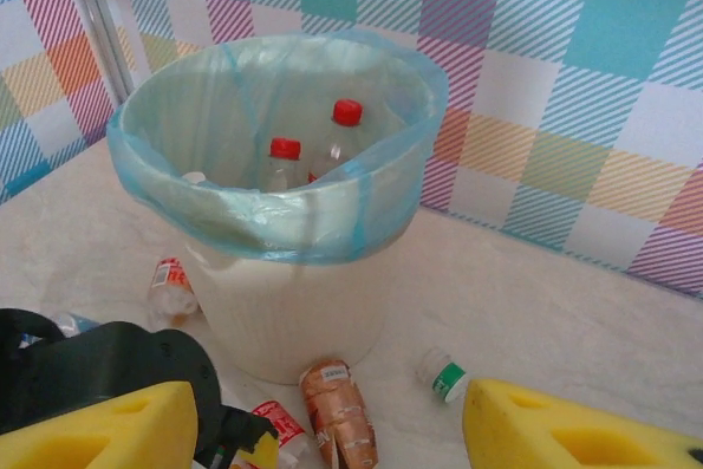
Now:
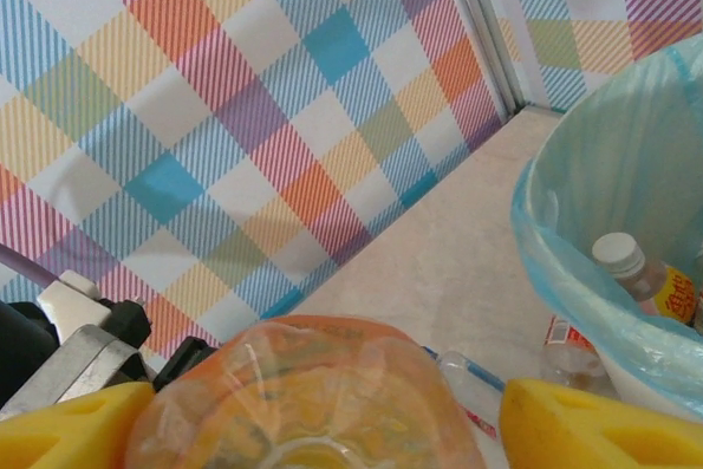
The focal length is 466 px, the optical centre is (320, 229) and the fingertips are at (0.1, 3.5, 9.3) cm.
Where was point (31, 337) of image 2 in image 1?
out of view
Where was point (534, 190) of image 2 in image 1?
[127, 118]
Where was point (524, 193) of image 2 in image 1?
[118, 118]
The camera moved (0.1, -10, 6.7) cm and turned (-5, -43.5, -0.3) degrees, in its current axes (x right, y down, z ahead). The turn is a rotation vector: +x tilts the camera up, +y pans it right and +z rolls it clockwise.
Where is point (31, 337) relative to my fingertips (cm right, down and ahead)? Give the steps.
Same point in image 1: out of view, so can't triangulate
Estimated depth ~ 23.7 cm
Right of the camera ~ -14.9 cm
Down from the camera ~ 5.5 cm
From the fingertips = (right, down, depth) - fingertips = (-14.9, 5.5, 23.7) - (0.1, 3.5, 9.3) = (-15.0, 2.0, 14.4) cm
Between the fingers? no
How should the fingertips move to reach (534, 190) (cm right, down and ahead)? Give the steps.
Same point in image 1: (127, 118)
Lens distortion: small
Without the rotation = (127, 118) rotated by (5, 43.5, 0.3) degrees = (500, 73)
Parallax in y = 73 - 190 = -117 px
Pixels from centre = 73 - 229 = -156 px
Depth = (focal length * move down - pixels from centre * move ahead) / parallax = (466 * (-10) - (-156) * 6.7) / (-117) = (-4660 - (-1045.2)) / (-117) = -3614.8 / (-117) = 30.9 cm
Right of the camera = (x - centre x) * depth / focal length = (534 - 320) * 30.9 / 466 = 14.2 cm
Down from the camera = (y - centre y) * depth / focal length = (190 - 229) * 30.9 / 466 = -2.6 cm
From the fingertips = (right, down, depth) - fingertips = (14.2, -2.6, 30.9) - (0.1, 3.5, 9.3) = (14.1, -6.1, 21.6) cm
Between the fingers? no
